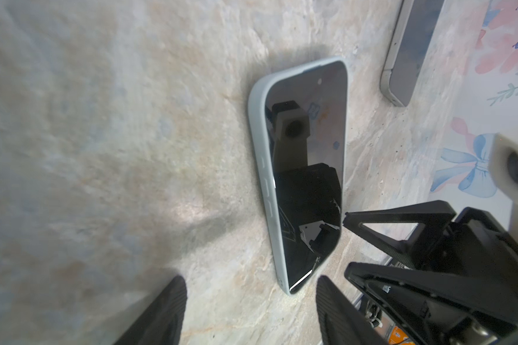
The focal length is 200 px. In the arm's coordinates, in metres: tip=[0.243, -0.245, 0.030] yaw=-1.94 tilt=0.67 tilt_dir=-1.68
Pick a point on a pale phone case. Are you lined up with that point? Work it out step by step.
Pale phone case: pixel (256, 139)
Going straight down, the gripper lands at: (224, 260)
Offset right in the picture ≈ 0.016 m
Offset up in the picture ≈ 0.063 m
Picture right, in the arm's axes = (cos(yaw), sin(yaw)) = (cos(-1.94), sin(-1.94)) = (-0.361, -0.933)
Picture up, in the arm's axes = (-sin(yaw), cos(yaw)) = (0.933, -0.361)
Move = offset right × picture right + offset up × picture up = 0.016 × (-0.361, -0.933) + 0.063 × (0.933, -0.361) = (0.053, -0.038) m
New position = tip + move = (0.243, -0.245) + (0.053, -0.038) = (0.296, -0.283) m
Length of the move = √(0.053² + (-0.038)²) = 0.065 m
Lined up (within 0.02 m)? 0.065 ≥ 0.02, so no
